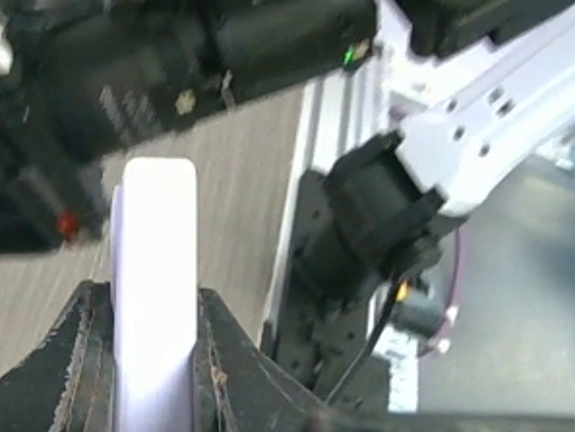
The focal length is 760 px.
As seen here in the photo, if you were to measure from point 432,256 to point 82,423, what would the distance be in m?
0.447

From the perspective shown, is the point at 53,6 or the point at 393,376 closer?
the point at 53,6

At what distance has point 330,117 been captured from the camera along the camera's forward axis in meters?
0.726

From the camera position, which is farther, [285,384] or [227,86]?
[227,86]

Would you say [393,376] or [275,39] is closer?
[275,39]

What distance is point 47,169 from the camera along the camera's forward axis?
0.752ft

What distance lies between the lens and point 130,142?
244 mm

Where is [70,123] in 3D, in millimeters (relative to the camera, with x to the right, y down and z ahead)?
(-68, -29, 231)

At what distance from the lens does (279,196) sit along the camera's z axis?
64.4 cm

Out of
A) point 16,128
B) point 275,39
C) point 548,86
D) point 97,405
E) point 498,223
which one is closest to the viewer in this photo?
point 97,405

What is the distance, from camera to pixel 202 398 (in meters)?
0.090

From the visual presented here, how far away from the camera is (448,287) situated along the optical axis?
0.671 m

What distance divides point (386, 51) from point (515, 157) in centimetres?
36.9

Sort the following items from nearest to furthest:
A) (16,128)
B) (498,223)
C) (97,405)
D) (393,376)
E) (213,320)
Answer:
(97,405)
(213,320)
(16,128)
(393,376)
(498,223)

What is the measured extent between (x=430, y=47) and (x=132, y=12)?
9.3 centimetres

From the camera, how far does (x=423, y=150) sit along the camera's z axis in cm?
49.2

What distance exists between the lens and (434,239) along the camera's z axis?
0.507 m

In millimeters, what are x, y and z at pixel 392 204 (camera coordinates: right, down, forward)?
(64, -7, 494)

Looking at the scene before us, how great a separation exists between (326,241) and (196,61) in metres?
0.348

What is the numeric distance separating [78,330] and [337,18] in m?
0.151

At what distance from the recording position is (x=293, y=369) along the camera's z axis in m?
0.549

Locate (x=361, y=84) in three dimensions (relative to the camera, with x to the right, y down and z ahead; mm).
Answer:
(71, -131, 774)

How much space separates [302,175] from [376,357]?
16.5cm
